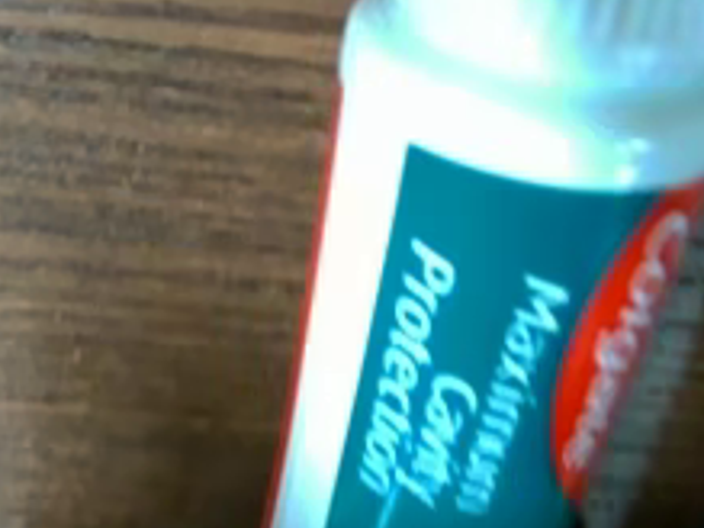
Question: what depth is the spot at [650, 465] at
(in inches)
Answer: 3.6

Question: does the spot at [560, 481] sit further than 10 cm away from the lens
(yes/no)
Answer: no

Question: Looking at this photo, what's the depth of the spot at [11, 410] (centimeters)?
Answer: 8.6

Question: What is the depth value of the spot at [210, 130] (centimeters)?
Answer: 7.4

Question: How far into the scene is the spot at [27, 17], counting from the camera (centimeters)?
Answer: 6.9

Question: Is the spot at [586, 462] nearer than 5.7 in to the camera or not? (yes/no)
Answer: yes

